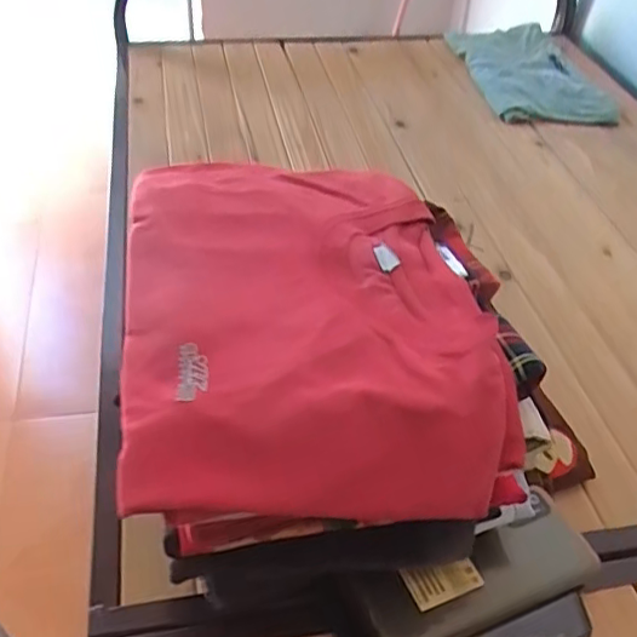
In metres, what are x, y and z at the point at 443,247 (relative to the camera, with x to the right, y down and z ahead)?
(0.098, -0.055, 0.528)

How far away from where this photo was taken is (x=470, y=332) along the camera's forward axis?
1.361ft

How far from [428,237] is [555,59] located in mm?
743

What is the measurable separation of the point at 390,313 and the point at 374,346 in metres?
0.046

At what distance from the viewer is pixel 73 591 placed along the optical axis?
902mm

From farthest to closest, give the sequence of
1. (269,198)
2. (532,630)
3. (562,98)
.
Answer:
(562,98)
(269,198)
(532,630)

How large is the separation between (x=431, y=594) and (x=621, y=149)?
739 millimetres

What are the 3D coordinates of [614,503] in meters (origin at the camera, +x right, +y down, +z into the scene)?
(0.228, 0.142, 0.521)

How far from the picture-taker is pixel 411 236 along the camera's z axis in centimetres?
53.4

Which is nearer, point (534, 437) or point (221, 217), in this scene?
point (534, 437)

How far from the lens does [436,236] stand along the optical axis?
555 millimetres

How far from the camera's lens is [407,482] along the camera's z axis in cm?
36.3

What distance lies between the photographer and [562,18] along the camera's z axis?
1.294 meters

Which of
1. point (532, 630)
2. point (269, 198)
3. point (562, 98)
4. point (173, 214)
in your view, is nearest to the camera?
point (532, 630)

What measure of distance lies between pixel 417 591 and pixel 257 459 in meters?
0.159

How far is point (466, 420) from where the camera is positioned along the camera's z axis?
368 mm

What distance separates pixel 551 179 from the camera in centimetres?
86.1

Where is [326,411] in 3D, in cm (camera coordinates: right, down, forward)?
(0.4, 5.1, 37.1)

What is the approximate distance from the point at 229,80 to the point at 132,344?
2.872 ft

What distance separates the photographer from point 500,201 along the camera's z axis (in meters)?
0.823

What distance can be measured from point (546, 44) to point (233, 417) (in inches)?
41.53

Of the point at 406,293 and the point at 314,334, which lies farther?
the point at 406,293

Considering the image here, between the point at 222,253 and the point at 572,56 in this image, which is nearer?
the point at 222,253
